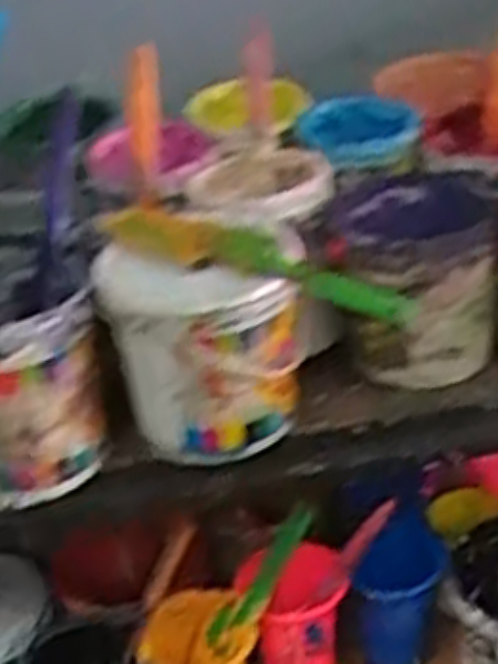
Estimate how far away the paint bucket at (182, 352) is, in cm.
77.0
